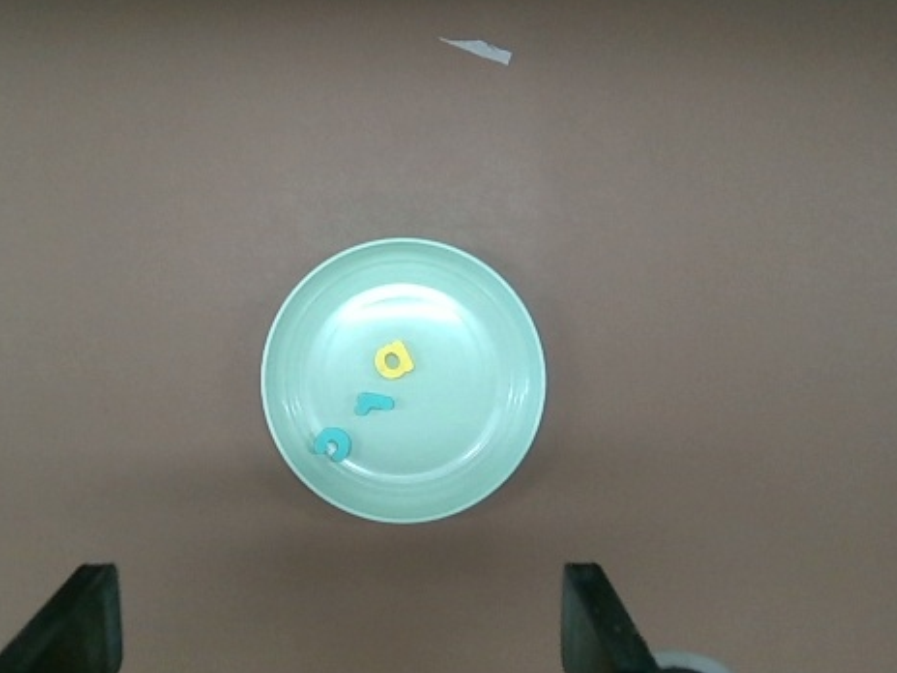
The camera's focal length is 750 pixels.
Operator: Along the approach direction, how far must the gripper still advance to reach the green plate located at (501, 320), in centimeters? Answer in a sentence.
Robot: The forward distance from the fingertips along the tool axis to the green plate located at (501, 320) is 36.9 cm.
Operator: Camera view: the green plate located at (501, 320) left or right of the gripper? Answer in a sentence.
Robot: With the gripper as reference, the green plate located at (501, 320) sits to the right.
